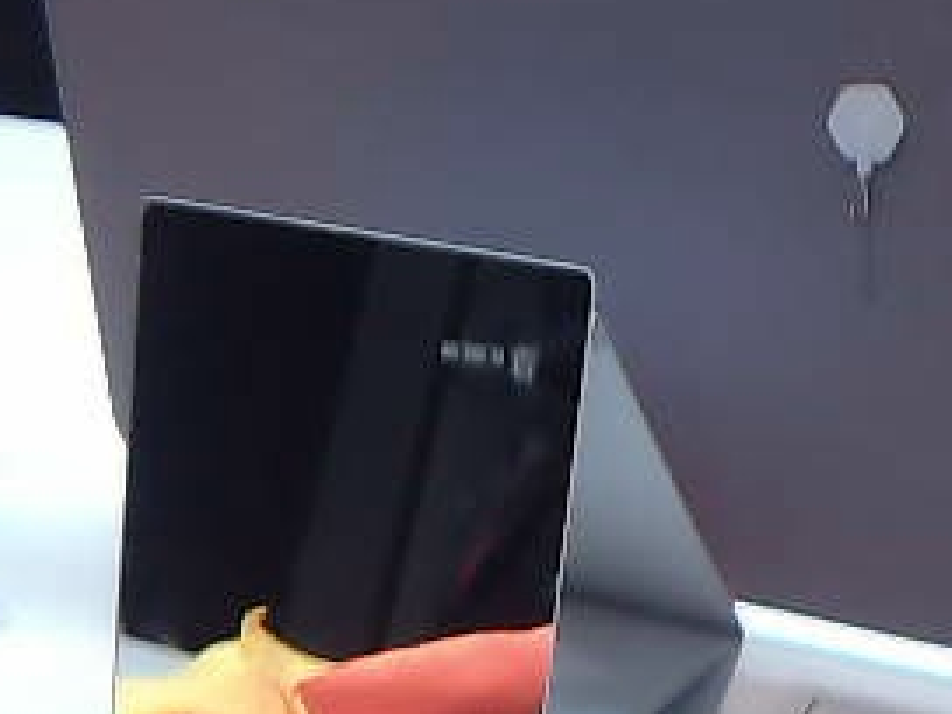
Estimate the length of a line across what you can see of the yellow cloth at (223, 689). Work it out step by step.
Actual size ≈ 7.7 cm
Edges: (117, 689), (295, 689)
Size in the image = 295 - 117 = 178 px
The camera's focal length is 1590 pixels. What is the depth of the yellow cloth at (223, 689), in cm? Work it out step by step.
Depth = focal length · actual size / size in the image = 1590 · 7.7 / 178 = 68.8 cm
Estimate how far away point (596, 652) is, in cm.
62.5
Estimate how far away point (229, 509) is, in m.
0.631
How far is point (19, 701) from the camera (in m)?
0.709
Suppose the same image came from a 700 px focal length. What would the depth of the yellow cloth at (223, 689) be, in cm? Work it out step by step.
Depth = focal length · actual size / size in the image = 700 · 7.7 / 178 = 30.3 cm
